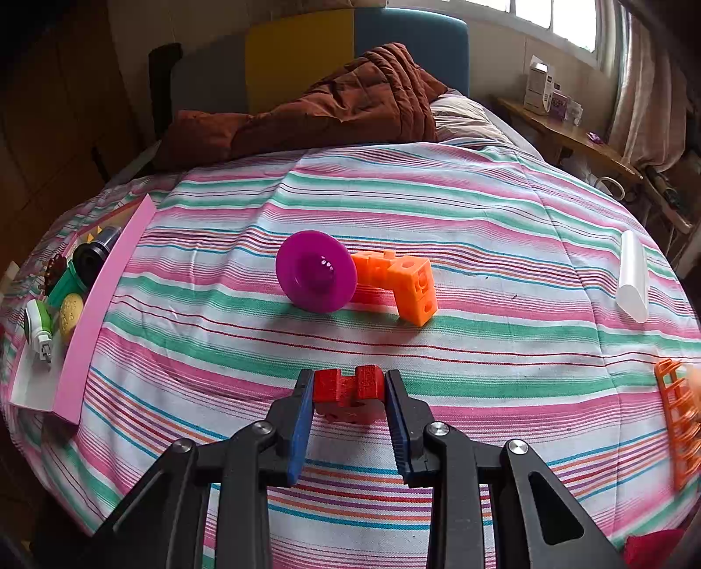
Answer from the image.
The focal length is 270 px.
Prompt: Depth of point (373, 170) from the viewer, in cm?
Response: 29.9cm

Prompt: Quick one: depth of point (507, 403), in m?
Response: 0.135m

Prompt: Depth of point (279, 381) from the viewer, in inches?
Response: 6.0in

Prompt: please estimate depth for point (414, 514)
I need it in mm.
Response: 104mm

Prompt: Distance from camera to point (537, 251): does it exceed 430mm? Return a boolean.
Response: False

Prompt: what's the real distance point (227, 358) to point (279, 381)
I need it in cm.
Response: 4.1cm

